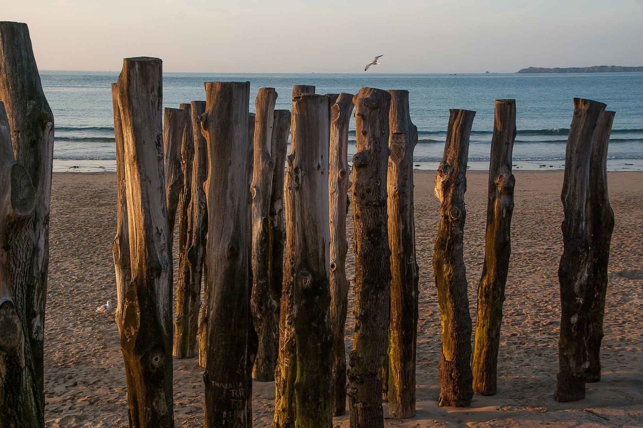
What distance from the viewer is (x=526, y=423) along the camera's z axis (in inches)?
165

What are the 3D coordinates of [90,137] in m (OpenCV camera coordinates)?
(-11.24, -3.75, 29.70)

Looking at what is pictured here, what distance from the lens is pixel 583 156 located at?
4.43 m

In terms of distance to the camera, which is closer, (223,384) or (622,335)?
(223,384)

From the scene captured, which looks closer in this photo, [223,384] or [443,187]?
[223,384]

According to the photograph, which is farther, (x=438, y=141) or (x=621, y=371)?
(x=438, y=141)

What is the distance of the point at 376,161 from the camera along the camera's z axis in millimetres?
3877

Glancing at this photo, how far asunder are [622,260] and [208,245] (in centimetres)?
700

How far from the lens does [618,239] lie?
977 cm

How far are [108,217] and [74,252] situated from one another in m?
2.63

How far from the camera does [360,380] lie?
153 inches

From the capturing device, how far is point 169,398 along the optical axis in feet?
11.0

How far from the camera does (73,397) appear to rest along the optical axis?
4812mm

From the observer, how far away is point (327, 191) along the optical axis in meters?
3.72

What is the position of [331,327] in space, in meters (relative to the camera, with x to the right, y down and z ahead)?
(0.06, 0.73, 3.91)

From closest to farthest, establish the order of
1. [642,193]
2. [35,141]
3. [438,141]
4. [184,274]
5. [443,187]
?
[35,141] < [443,187] < [184,274] < [642,193] < [438,141]

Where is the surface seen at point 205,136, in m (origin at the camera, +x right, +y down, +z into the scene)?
(-0.67, -0.45, 3.51)

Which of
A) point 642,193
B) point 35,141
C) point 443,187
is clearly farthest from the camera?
point 642,193

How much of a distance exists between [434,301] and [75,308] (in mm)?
4099

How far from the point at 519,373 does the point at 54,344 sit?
4303 mm

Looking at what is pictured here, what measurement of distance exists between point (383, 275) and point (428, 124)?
35.8m

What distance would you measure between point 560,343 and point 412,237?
139 cm

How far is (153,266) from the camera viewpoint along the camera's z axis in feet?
10.6
